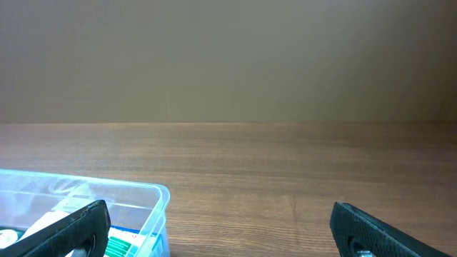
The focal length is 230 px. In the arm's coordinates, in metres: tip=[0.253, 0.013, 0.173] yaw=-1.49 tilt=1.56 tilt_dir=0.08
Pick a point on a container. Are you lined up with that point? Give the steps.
Container: at (37, 193)
Spot straight below the gripper: below the picture
Gap right in the picture ≈ -0.262 m
Gap up in the picture ≈ 0.172 m
Picture right, in the arm's axes = (cos(yaw), sin(yaw)) = (cos(-1.49), sin(-1.49)) = (0.081, -0.997)
Picture up, in the arm's axes = (-sin(yaw), cos(yaw)) = (0.997, 0.081)
Move = gap right * picture right + gap up * picture up = -0.262 * (0.081, -0.997) + 0.172 * (0.997, 0.081) = (0.150, 0.275) m
Goal = tip + move = (0.253, 0.013) + (0.150, 0.275) = (0.403, 0.288) m
Distance to move = sqrt(0.150^2 + 0.275^2) = 0.313 m
Lined up (within 0.02 m)? 0.313 >= 0.02, so no
